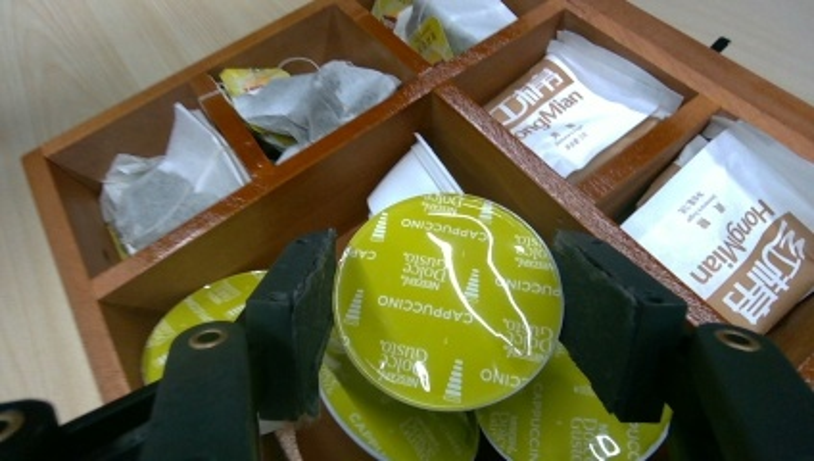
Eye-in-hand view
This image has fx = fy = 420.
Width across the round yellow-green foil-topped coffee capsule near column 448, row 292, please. The round yellow-green foil-topped coffee capsule near column 448, row 292 measures 4.5 centimeters across.
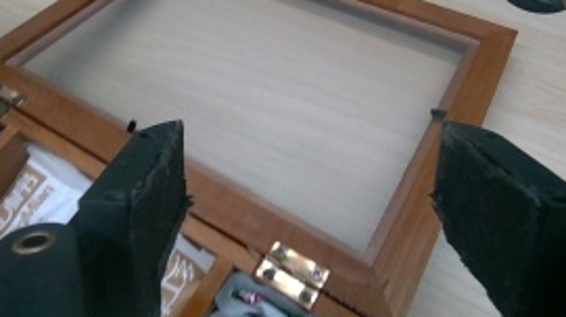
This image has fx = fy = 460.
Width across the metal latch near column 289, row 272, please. The metal latch near column 289, row 272 measures 1.6 centimeters across.
